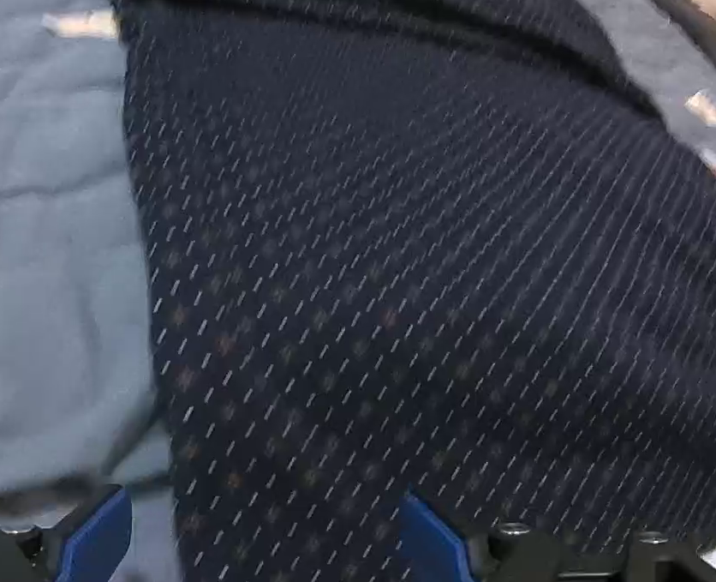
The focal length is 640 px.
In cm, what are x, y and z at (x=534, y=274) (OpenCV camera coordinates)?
(7.7, -0.8, 27.0)

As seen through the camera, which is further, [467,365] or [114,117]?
[114,117]

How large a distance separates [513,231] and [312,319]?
0.118 m

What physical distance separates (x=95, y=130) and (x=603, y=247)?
0.245m

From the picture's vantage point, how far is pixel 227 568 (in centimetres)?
16.5

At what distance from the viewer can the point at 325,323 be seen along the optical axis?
0.706 feet

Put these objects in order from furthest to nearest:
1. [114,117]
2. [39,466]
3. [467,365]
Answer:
[114,117], [467,365], [39,466]

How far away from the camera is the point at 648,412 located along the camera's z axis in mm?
252

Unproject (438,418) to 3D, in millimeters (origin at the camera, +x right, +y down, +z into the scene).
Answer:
(28, 42, 212)

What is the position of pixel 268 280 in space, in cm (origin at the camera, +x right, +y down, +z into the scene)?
(-3.0, -0.4, 21.8)

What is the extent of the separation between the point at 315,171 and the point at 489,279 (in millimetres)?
85

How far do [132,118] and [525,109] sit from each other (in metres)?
0.237

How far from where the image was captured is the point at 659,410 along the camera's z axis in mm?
255

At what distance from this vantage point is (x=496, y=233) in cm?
27.9

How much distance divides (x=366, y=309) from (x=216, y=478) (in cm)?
8.1

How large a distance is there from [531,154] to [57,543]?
309mm

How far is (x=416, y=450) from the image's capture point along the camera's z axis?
0.665ft

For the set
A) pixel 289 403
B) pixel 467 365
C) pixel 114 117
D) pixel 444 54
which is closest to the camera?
pixel 289 403

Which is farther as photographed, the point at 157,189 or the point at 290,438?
the point at 157,189

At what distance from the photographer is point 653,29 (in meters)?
0.718

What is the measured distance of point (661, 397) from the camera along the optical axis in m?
0.259

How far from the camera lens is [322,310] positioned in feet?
0.714

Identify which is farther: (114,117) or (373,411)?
(114,117)
